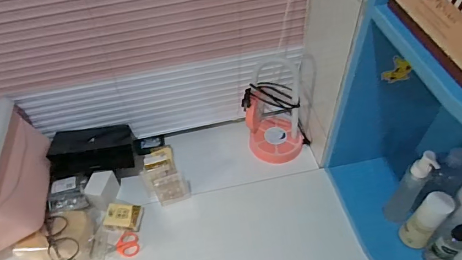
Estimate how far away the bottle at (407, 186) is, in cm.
65.9
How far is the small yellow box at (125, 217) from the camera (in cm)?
77.3
